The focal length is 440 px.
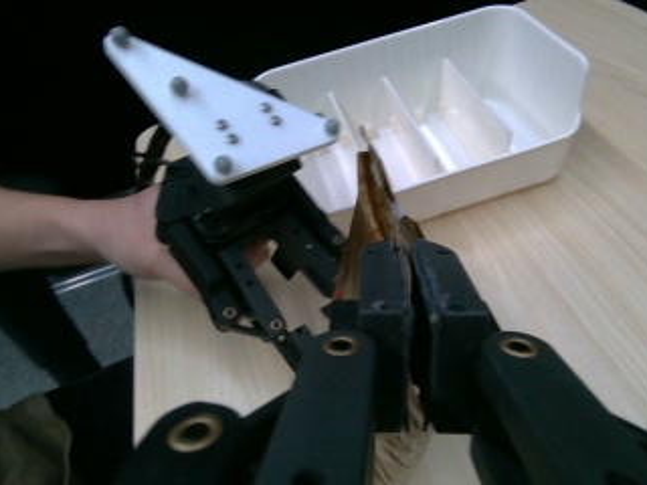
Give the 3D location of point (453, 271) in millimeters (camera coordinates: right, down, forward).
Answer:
(27, 6, 88)

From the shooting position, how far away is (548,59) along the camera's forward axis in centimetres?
32.7

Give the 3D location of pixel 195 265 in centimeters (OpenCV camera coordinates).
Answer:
(-6.2, 1.1, 21.8)

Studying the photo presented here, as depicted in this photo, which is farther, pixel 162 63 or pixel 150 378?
pixel 150 378

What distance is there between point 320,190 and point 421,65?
14.3 centimetres

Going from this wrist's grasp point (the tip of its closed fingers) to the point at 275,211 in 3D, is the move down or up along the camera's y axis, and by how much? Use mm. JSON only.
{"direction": "up", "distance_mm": 23}

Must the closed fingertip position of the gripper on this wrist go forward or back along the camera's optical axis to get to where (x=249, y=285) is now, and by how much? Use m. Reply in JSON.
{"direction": "forward", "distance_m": 0.106}

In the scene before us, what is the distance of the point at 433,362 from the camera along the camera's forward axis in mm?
75

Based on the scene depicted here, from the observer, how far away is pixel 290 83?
37.6 centimetres

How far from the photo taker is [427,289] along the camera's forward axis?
0.084 metres

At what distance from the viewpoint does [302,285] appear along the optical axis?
0.336 m

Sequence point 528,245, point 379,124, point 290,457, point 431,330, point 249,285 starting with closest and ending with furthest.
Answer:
point 290,457 → point 431,330 → point 249,285 → point 528,245 → point 379,124

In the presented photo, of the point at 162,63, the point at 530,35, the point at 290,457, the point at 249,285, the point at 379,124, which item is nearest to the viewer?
the point at 290,457

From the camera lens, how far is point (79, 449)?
376 mm

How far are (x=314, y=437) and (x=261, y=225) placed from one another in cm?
19.1

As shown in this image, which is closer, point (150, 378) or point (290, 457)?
point (290, 457)

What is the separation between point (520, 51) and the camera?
0.365 metres

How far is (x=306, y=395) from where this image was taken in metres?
0.060

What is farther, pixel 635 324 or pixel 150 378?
pixel 150 378

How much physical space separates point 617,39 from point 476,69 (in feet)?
0.644

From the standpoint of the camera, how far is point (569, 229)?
310mm

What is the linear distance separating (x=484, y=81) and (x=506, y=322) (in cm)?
24.6

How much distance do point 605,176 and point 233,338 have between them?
314 mm

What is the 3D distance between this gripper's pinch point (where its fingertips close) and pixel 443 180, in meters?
0.211

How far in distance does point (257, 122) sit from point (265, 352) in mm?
172

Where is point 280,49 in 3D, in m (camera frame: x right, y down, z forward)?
(-0.075, -0.336, 0.771)

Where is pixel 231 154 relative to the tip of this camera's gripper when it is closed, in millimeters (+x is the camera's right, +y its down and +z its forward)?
(-55, -43, 73)
